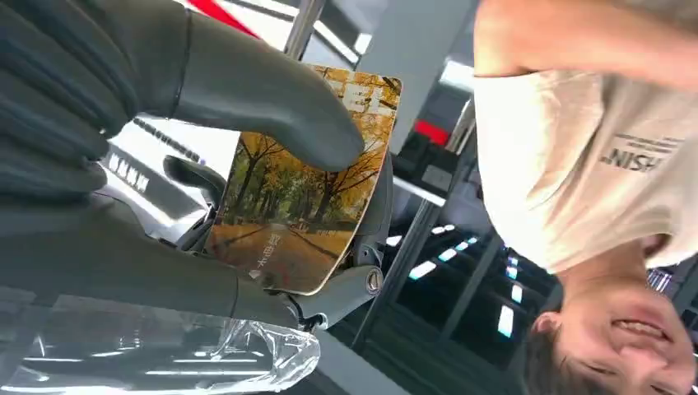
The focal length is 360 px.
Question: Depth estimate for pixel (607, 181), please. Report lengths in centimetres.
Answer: 44.5 centimetres or so.

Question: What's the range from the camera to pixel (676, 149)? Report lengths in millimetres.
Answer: Estimated at 423 millimetres.

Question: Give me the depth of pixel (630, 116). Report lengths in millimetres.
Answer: About 414 millimetres.

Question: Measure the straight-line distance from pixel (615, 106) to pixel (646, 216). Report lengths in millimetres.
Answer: Around 161 millimetres.

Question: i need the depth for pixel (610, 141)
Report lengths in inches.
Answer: The camera is 16.8 inches from pixel (610, 141).

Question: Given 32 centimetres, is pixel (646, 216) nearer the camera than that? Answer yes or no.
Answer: no

